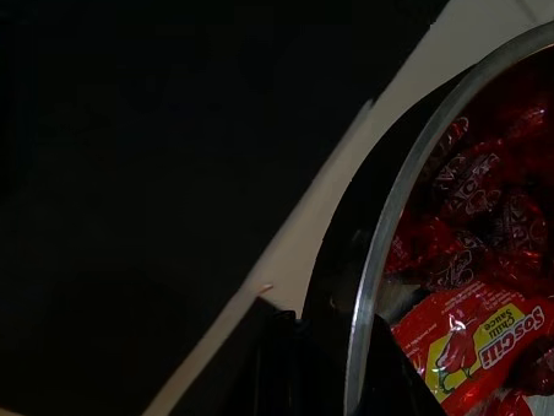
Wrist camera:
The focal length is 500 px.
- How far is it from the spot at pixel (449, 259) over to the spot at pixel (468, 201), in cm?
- 1.6 centimeters
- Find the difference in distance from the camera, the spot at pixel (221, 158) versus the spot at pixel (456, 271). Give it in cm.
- 47.5 centimeters
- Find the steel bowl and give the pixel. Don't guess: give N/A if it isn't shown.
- (371, 265)
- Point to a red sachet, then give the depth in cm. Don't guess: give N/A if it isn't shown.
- (470, 344), 14.6 centimeters
